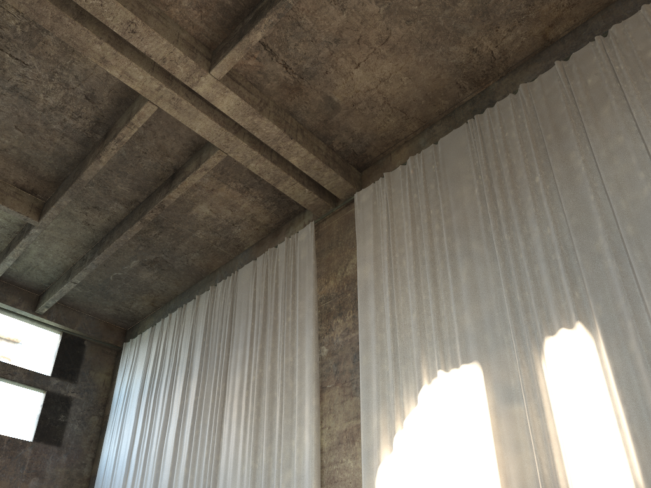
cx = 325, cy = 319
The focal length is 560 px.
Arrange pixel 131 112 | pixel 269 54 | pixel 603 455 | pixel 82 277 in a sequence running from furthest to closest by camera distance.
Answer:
1. pixel 82 277
2. pixel 131 112
3. pixel 269 54
4. pixel 603 455

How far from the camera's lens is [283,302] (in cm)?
1097

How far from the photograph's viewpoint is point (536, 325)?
22.9 ft

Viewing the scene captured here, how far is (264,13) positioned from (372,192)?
3589 mm

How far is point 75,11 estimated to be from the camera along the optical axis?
8.00 meters

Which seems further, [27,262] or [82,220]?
[27,262]

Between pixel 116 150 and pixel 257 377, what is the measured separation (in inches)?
190

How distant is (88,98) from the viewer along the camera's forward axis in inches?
381

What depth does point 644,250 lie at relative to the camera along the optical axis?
20.8 feet

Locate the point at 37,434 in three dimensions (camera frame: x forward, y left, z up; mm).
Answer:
(14020, 7219, -2882)

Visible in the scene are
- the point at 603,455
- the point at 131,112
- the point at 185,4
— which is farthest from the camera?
the point at 131,112

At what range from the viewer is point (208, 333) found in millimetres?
12689

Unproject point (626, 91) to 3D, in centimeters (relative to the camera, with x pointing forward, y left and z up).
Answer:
(726, -391, 296)

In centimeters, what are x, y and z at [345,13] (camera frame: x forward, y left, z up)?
(837, -30, 460)

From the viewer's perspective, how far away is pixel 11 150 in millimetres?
10662

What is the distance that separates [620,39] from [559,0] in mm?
1177

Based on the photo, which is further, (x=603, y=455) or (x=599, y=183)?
(x=599, y=183)

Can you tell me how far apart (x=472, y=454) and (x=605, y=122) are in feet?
15.4

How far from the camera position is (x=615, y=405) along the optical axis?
19.7ft

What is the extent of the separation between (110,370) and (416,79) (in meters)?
11.6

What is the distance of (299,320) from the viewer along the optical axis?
34.2 ft

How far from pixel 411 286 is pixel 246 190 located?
184 inches
